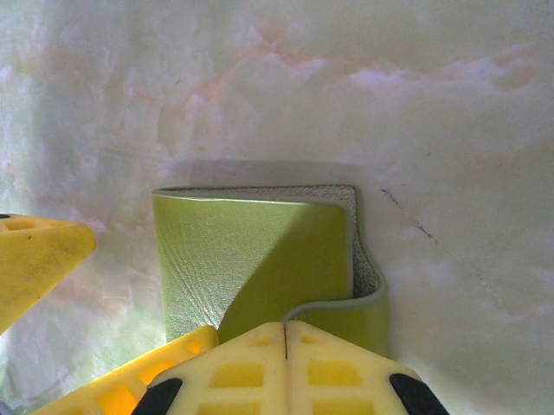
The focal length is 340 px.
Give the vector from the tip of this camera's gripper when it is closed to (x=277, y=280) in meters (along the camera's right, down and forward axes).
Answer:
(-0.002, -0.015, 0.008)

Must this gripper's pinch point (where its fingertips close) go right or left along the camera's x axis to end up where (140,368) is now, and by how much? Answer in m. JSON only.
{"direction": "left", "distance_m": 0.039}

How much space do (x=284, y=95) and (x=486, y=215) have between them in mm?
66

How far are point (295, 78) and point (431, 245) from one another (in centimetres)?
6.2

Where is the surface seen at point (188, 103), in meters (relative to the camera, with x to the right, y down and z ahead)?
(-0.035, -0.040, 0.127)

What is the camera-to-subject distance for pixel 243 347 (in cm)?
7.6

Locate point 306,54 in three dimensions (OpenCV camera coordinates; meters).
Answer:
(0.008, -0.045, 0.099)

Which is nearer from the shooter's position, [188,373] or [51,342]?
[188,373]

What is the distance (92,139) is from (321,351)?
0.496ft

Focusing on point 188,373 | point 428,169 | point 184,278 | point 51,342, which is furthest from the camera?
point 51,342

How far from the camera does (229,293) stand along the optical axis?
0.363ft

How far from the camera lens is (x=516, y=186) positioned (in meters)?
0.077

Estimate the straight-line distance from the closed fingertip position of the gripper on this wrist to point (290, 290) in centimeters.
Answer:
1.4

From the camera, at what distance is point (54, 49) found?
172 mm

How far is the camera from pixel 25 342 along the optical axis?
0.249 meters

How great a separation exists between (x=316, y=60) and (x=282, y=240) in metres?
0.053

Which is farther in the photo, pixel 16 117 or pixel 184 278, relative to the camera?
pixel 16 117

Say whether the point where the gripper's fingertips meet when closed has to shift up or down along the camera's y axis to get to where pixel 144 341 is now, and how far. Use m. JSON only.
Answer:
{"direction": "down", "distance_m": 0.029}

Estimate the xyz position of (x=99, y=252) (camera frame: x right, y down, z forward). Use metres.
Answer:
(-0.095, 0.024, 0.176)

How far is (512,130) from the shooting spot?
2.98 inches

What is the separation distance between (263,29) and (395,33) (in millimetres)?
42

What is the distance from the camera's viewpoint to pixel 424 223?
0.089 meters

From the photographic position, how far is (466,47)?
0.256ft

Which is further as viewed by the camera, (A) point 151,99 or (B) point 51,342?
(B) point 51,342

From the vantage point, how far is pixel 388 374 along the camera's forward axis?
64mm

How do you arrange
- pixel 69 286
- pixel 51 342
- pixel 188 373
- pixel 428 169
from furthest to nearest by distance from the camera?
1. pixel 51 342
2. pixel 69 286
3. pixel 428 169
4. pixel 188 373

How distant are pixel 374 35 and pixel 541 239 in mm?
65
